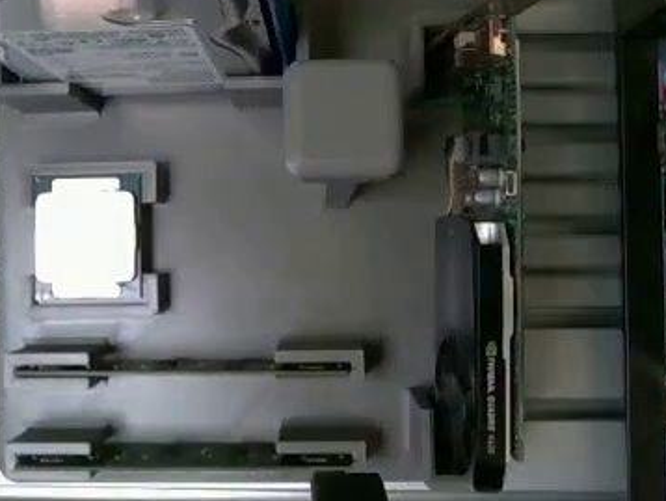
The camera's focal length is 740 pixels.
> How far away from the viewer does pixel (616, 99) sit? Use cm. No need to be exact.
Approximately 31 cm.
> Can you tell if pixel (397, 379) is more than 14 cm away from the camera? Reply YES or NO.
YES.
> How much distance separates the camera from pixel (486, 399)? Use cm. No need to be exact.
Approximately 24 cm.
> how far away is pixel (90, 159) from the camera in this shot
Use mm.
Approximately 314 mm.
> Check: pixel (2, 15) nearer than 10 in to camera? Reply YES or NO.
YES.
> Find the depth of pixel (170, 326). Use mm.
Approximately 314 mm.
